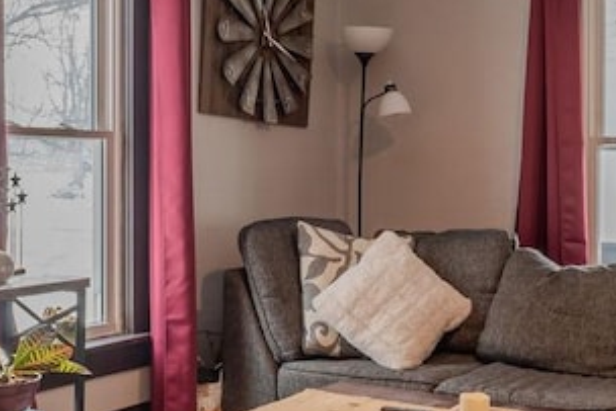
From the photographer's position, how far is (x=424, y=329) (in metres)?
3.78

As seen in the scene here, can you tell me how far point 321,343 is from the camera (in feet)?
12.5

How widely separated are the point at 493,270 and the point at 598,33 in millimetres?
1256

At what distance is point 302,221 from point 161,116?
81cm

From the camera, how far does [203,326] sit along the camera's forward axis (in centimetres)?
418

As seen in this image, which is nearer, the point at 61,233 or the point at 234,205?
the point at 61,233

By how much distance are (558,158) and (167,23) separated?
1809mm

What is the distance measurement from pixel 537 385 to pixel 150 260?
1.47 meters

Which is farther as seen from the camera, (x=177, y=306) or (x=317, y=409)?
(x=177, y=306)

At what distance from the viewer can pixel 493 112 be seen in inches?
183

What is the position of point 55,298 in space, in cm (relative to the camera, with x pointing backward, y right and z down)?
(-358, -92, 34)

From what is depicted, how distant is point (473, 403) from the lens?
241cm

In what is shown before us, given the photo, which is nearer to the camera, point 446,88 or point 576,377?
point 576,377

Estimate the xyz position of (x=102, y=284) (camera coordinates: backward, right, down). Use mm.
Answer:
(-3790, -791, 304)

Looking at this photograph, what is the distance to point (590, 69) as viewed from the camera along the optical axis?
14.7 feet

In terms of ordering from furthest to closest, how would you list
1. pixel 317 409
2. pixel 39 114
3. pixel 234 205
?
1. pixel 234 205
2. pixel 39 114
3. pixel 317 409

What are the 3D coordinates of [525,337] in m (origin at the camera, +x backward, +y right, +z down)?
(-3.72, 0.79, 0.48)

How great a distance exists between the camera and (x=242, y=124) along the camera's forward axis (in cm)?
438

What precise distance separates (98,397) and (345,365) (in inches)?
36.3

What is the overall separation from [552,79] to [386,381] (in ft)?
5.33

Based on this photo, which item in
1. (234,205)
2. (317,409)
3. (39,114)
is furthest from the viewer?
(234,205)

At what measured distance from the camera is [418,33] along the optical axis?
4.84m

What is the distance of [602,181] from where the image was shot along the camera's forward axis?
14.8ft
